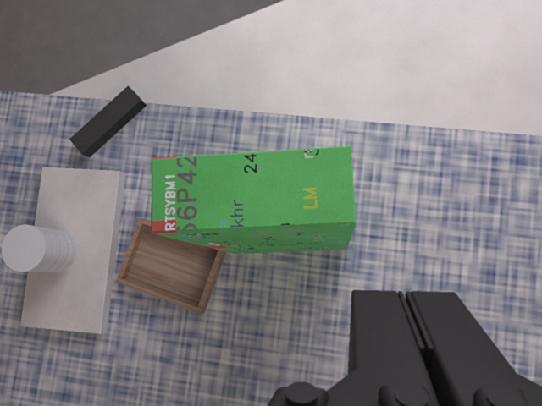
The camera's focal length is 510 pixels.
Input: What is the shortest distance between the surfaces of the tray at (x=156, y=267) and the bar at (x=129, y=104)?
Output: ~7.7cm
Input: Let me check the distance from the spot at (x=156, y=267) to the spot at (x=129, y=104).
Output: ~14.2cm
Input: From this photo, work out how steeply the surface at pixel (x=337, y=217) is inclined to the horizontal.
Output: ~0°
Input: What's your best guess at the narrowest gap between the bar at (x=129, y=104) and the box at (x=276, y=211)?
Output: ~12.6cm
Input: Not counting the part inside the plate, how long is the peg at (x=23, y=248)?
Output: ~4.7cm
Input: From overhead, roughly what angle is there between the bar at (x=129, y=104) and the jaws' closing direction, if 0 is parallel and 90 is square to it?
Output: ~43°
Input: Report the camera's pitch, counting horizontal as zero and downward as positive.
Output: ~79°
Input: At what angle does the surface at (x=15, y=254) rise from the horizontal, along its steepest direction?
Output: ~0°
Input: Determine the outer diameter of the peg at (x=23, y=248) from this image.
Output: ~3.5cm
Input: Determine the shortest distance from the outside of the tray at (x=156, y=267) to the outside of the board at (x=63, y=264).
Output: ~0.9cm
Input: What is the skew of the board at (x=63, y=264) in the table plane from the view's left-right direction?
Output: ~86°
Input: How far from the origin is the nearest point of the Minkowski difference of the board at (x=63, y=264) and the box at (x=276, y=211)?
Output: ~10.0cm
